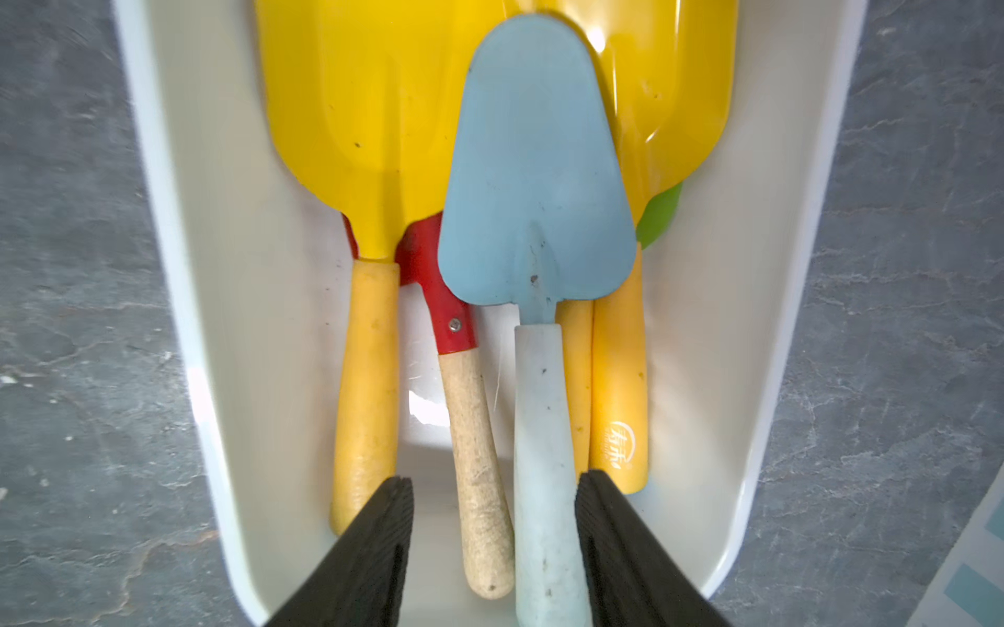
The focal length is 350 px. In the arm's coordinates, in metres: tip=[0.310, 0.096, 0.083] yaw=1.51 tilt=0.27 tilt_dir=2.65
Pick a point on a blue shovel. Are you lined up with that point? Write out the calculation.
Blue shovel: pixel (538, 227)
Spot straight below the gripper: (483, 416)
Gap right in the picture ≈ 0.019 m
Gap up in the picture ≈ 0.068 m
Picture right, in the arm's axes = (cos(yaw), sin(yaw)) = (cos(1.51), sin(1.51)) = (0.061, 0.998)
Picture up, in the arm's axes = (-sin(yaw), cos(yaw)) = (-0.998, 0.061)
Move = gap right × picture right + gap up × picture up = 0.019 × (0.061, 0.998) + 0.068 × (-0.998, 0.061) = (-0.067, 0.023) m
Goal = tip + move = (0.310, 0.096) + (-0.067, 0.023) = (0.243, 0.119) m
Length of the move = √((-0.067)² + 0.023²) = 0.071 m
Lined up (within 0.02 m)? 0.071 ≥ 0.02, so no
